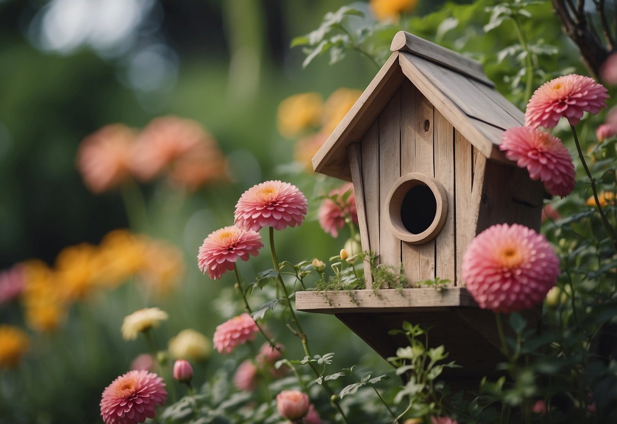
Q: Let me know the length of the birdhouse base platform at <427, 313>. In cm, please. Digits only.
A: 19.1
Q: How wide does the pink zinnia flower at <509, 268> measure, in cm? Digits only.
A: 6.2
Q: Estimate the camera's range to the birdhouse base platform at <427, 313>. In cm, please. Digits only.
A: 72.0
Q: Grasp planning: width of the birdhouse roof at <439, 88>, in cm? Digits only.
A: 15.4
